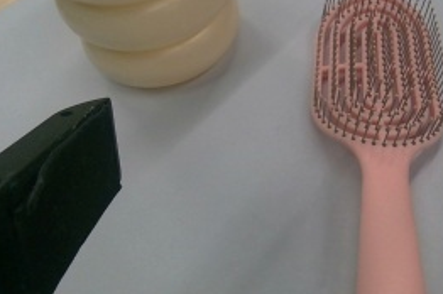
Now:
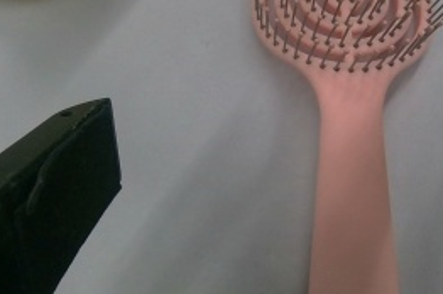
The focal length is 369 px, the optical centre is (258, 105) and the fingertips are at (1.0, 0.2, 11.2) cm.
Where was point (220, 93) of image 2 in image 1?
[285, 163]
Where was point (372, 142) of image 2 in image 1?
[402, 194]
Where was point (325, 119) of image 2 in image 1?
[365, 178]
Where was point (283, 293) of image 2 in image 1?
out of view
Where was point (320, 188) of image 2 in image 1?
[362, 229]
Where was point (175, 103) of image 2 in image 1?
[249, 168]
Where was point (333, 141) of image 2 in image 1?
[371, 192]
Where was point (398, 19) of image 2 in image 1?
[417, 114]
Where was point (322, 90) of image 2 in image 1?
[362, 157]
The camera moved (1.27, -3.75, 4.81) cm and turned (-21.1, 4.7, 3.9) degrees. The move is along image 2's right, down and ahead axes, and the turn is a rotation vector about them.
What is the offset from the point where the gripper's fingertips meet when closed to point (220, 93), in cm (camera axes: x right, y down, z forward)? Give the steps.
In image 1: (285, 163)
Lens distortion: small
Without the rotation = (285, 163) rotated by (21.1, -4.7, -3.9) degrees = (254, 25)
Disparity in y = 25 - 93 = -68 px
Pixels from centre = 25 - 105 = -80 px
Depth = (focal length * move down - pixels from centre * move ahead) / disparity = (369 * (-3.75) - (-80) * 4.81) / (-68) = (-1383.75 - (-384.8)) / (-68) = -998.95 / (-68) = 14.7 cm
Right of the camera = (x - centre x) * depth / focal length = (220 - 258) * 14.7 / 369 = -1.5 cm
Down from the camera = (y - centre y) * depth / focal length = (93 - 105) * 14.7 / 369 = -0.5 cm
Offset = (right, down, depth) - fingertips = (-1.5, -0.5, 14.7) - (1.0, 0.2, 11.2) = (-2.5, -0.7, 3.5) cm
Between the fingers? no
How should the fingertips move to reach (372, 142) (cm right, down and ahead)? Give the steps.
In image 1: (402, 194)
Lens distortion: small
Without the rotation = (402, 194) rotated by (21.1, -4.7, -3.9) degrees = (367, 47)
Disparity in y = 47 - 142 = -95 px
Pixels from centre = 47 - 105 = -58 px
Depth = (focal length * move down - pixels from centre * move ahead) / disparity = (369 * (-3.75) - (-58) * 4.81) / (-95) = (-1383.75 - (-278.98)) / (-95) = -1104.77 / (-95) = 11.6 cm
Right of the camera = (x - centre x) * depth / focal length = (372 - 258) * 11.6 / 369 = 3.6 cm
Down from the camera = (y - centre y) * depth / focal length = (142 - 105) * 11.6 / 369 = 1.2 cm
Offset = (right, down, depth) - fingertips = (3.6, 1.2, 11.6) - (1.0, 0.2, 11.2) = (2.6, 1.0, 0.4) cm
Between the fingers? maybe
